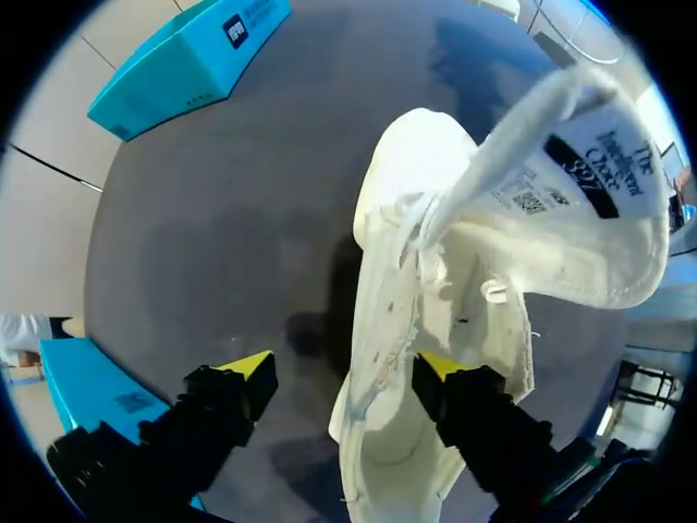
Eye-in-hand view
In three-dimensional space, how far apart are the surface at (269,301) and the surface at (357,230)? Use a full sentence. The distance separating the surface at (269,301) and the surface at (357,230) is roughly 9.3 cm.
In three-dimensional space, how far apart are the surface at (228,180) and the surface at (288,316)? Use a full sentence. The actual distance between the surface at (228,180) and the surface at (288,316) is close to 15.1 cm.
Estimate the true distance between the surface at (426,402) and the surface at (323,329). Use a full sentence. Taking depth into account, the surface at (426,402) and the surface at (323,329) are 10.7 cm apart.
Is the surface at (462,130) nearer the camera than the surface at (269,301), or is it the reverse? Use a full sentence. In this photo, of the surface at (462,130) and the surface at (269,301), the one closer to the camera is the surface at (462,130).
